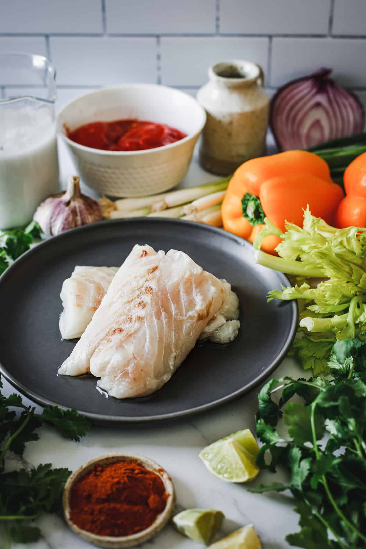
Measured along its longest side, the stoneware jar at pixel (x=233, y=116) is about 12.9 cm.
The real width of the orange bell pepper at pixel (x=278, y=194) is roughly 9.7 cm.
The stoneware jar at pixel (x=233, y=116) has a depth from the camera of 93.0 cm.
